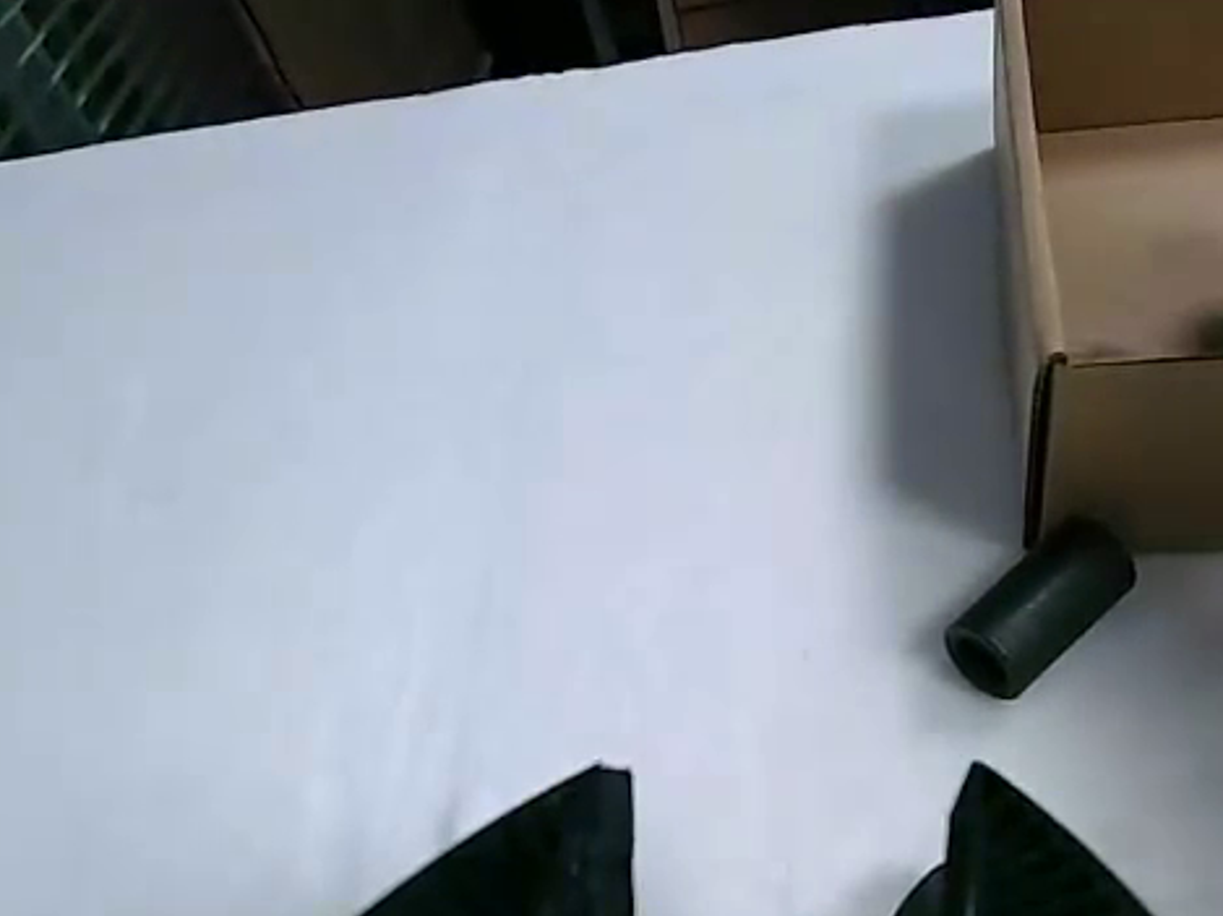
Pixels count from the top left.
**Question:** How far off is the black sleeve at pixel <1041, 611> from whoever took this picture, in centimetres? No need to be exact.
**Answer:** 21 centimetres.

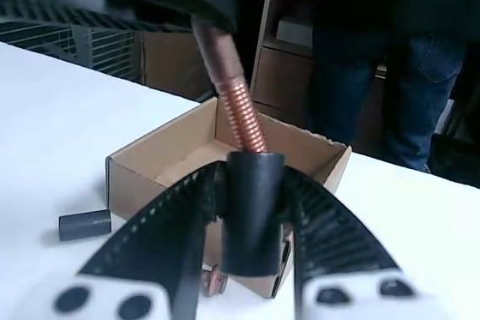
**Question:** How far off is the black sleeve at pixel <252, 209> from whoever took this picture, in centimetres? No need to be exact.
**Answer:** 12 centimetres.

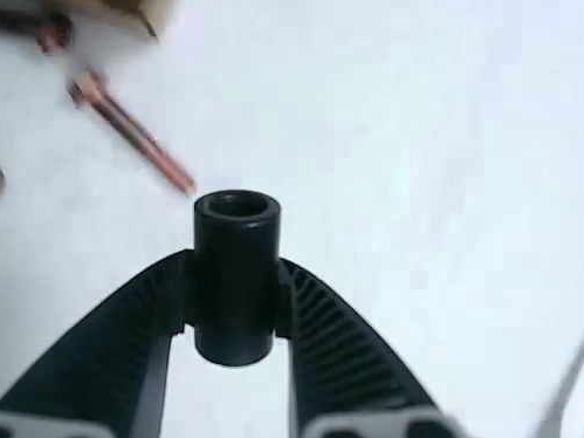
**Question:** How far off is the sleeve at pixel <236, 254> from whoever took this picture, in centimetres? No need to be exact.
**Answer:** 12 centimetres.

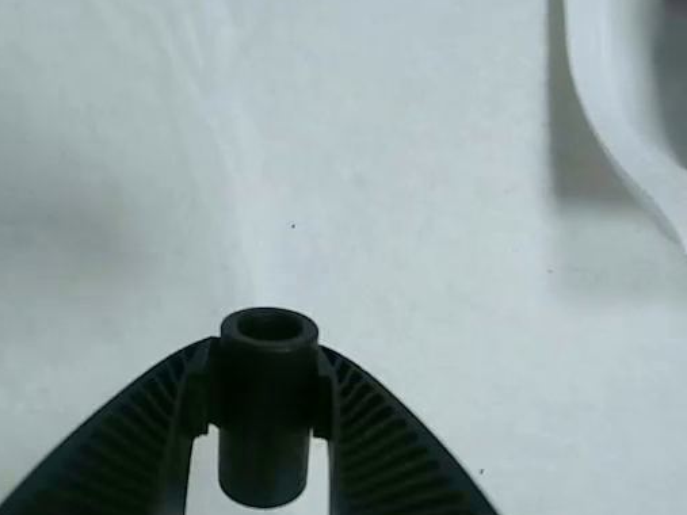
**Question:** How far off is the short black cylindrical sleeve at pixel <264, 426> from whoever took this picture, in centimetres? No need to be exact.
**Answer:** 13 centimetres.

